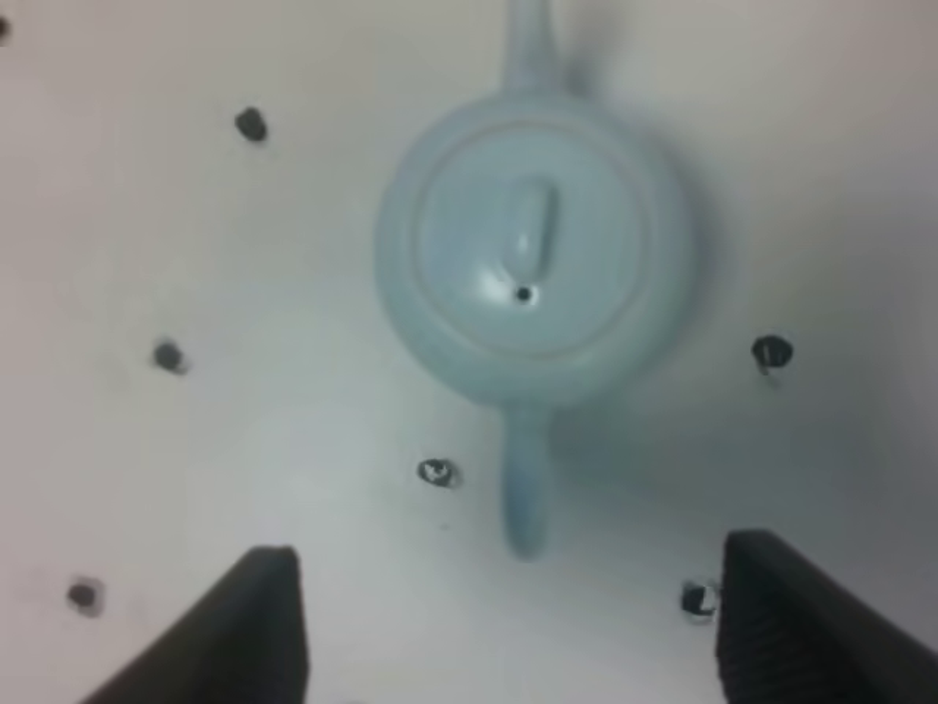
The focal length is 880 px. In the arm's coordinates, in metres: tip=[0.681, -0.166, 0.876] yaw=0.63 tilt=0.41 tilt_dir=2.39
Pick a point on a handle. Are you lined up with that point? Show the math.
Handle: at (525, 473)
Spot straight below the gripper: (521, 472)
Error right in the image: about 0.001 m
Error up in the image: about 0.000 m
Image right, in the arm's axes = (cos(yaw), sin(yaw)) = (cos(0.63), sin(0.63)) = (0.808, 0.589)
Image up, in the arm's axes = (-sin(yaw), cos(yaw)) = (-0.589, 0.808)
Move = error right * image right + error up * image up = 0.001 * (0.808, 0.589) + 0.000 * (-0.589, 0.808) = (0.001, 0.001) m
Goal = tip + move = (0.681, -0.166) + (0.001, 0.001) = (0.682, -0.165) m
Distance to move = sqrt(0.001^2 + 0.001^2) = 0.001 m
Lined up (within 0.02 m)? 0.001 < 0.02, so yes
